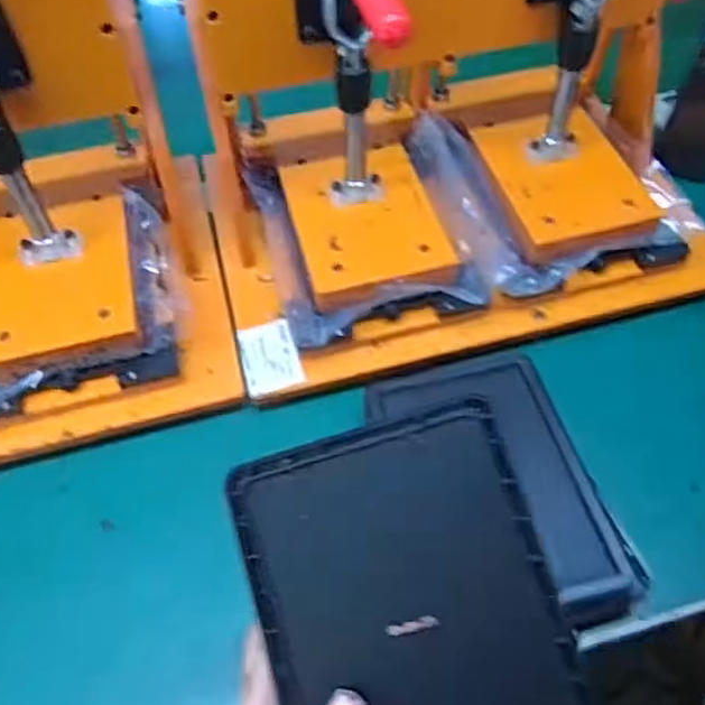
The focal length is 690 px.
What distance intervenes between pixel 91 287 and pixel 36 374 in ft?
0.222

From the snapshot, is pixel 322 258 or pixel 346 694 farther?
pixel 322 258

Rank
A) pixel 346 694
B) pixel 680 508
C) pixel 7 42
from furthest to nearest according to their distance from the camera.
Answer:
1. pixel 680 508
2. pixel 7 42
3. pixel 346 694

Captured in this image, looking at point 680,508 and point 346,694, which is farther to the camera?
point 680,508

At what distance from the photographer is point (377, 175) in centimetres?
51.1

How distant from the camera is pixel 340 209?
0.505m

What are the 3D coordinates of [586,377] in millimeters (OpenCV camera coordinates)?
(165, 17, 490)

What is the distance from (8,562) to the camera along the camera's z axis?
47.4 centimetres

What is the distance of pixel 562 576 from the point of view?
39.7 centimetres

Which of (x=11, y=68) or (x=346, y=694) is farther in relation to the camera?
(x=11, y=68)

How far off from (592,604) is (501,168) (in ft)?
1.017

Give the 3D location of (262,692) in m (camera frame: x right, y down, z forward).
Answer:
(-0.036, 0.134, 0.289)

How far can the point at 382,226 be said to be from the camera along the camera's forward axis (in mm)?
496

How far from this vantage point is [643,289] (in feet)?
1.690

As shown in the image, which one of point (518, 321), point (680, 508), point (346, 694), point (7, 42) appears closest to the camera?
point (346, 694)

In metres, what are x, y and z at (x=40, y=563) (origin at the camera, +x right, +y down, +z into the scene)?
(-0.207, 0.139, 0.474)

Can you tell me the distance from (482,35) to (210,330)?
0.285 metres

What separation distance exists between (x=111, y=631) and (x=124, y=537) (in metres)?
0.058

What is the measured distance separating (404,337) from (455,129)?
189 millimetres

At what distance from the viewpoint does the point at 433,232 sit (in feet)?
1.618

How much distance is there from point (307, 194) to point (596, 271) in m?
0.224

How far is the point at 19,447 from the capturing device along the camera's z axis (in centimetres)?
46.4

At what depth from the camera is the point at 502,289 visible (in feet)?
1.658
